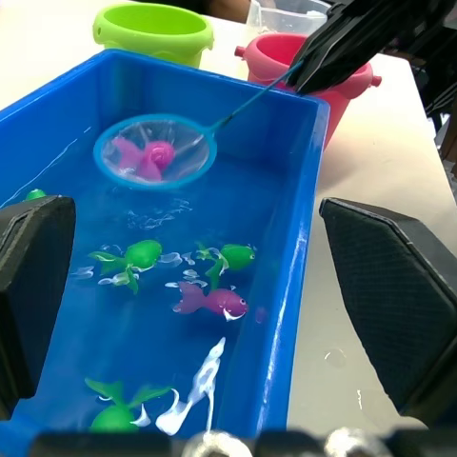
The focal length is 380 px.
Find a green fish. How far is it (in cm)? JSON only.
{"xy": [142, 256], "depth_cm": 22.5}
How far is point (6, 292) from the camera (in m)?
0.057
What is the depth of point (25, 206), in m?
0.079
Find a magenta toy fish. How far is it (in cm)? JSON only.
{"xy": [227, 304], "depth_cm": 20.9}
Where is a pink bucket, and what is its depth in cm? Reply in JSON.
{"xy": [262, 61], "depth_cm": 28.3}
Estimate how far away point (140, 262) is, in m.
0.224
